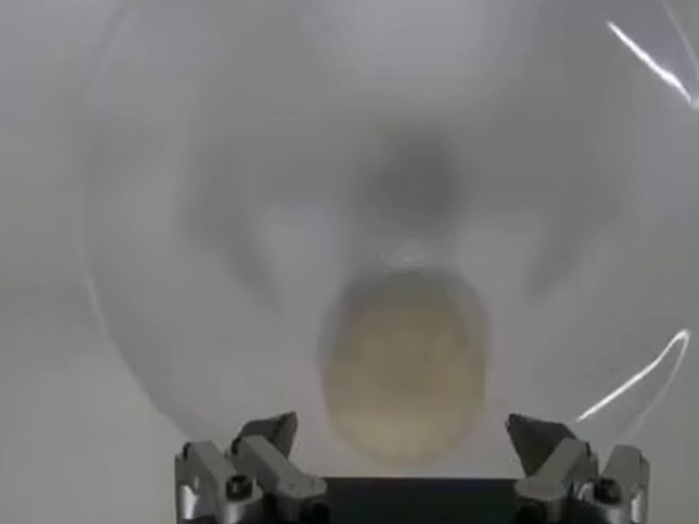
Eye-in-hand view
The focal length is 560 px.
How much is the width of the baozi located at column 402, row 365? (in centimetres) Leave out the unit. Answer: 8.3
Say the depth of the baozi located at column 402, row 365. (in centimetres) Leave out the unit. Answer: 28.3
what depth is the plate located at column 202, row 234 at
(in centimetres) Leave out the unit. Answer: 27.0
